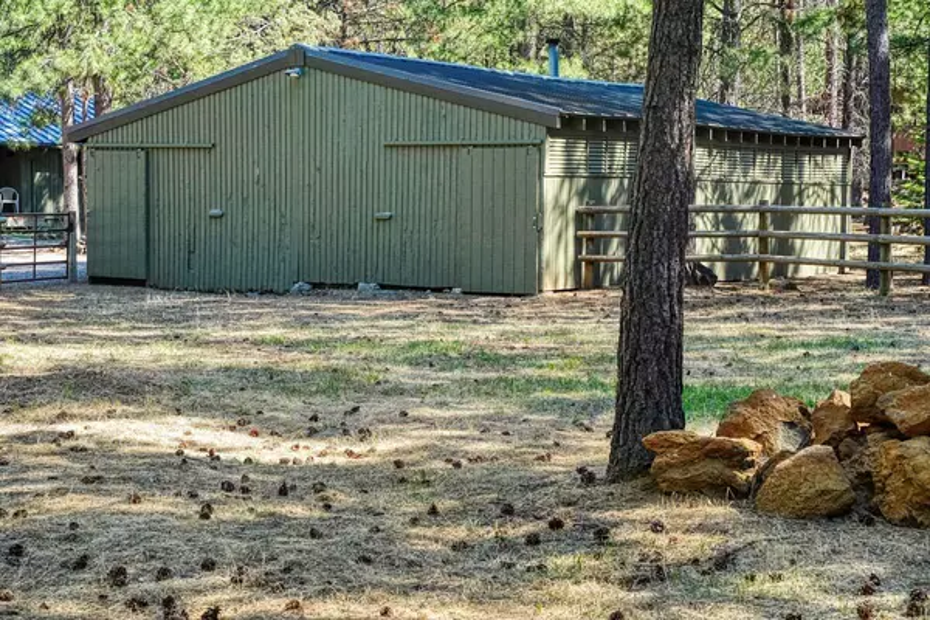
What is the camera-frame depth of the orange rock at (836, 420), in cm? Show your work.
Opposite edges: (833, 389), (833, 442)
Actual span across the line of sight ≈ 25.9 cm
Apparent span = 442 - 389 = 53 px
Focal length ≈ 1480 px
Depth = focal length · actual span / apparent span = 1480 · 25.9 / 53 = 723.2 cm
